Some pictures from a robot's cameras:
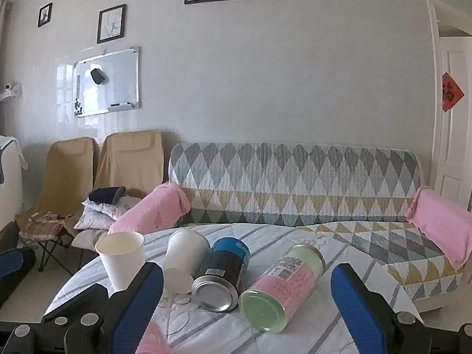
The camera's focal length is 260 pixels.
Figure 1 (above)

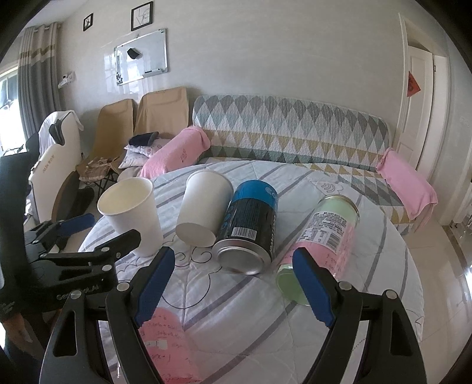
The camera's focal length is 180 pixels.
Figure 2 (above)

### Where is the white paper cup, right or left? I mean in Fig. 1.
left

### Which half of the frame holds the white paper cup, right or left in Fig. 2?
left

